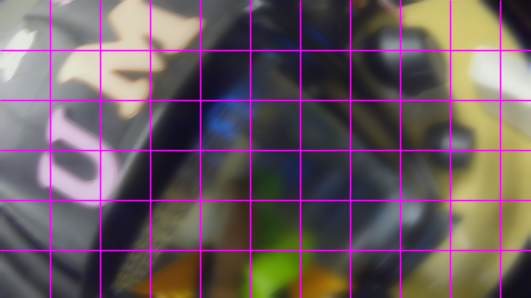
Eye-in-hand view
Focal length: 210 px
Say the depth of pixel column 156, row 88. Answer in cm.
45.7 centimetres
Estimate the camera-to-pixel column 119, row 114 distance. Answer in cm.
43.3 centimetres
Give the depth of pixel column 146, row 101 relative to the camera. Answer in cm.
45.4 centimetres
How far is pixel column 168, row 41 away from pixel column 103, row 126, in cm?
30.8 centimetres
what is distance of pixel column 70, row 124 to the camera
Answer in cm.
38.9 centimetres
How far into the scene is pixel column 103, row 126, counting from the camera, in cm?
42.4 centimetres
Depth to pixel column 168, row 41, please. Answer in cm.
44.4 centimetres
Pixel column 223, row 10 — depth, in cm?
47.8 centimetres
